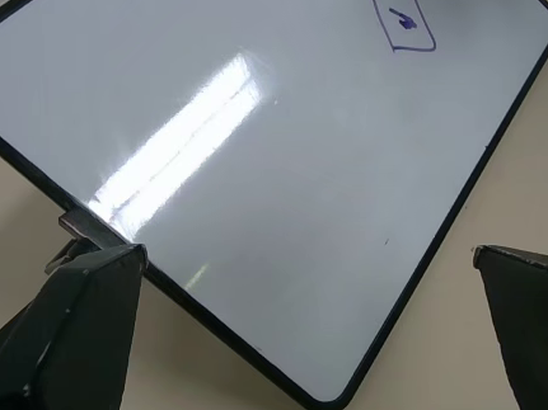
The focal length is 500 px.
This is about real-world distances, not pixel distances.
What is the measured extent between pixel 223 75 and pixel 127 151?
5.3cm

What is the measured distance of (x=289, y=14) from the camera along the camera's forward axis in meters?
0.232

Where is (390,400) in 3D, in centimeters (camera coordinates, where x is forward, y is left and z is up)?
(19.8, -4.7, -7.9)

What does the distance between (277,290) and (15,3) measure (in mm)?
146

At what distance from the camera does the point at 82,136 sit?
0.182 metres

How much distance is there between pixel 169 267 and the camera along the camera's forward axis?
18.2 centimetres

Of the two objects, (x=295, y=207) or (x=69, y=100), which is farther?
(x=295, y=207)

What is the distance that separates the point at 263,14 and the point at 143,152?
8.8 cm

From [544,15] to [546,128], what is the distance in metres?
0.084

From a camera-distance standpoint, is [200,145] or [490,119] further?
[490,119]

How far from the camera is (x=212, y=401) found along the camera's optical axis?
20.9 cm

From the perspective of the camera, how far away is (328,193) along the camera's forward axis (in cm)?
21.5

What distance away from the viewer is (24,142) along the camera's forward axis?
17.3cm

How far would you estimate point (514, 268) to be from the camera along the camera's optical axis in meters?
0.091

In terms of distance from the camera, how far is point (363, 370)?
19.9cm

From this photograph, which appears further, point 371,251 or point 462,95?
point 462,95

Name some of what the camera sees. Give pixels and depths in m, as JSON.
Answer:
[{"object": "drawing", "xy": [402, 15], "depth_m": 0.259}]

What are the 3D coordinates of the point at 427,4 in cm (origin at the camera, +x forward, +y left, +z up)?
(26.9, -8.2, 10.7)
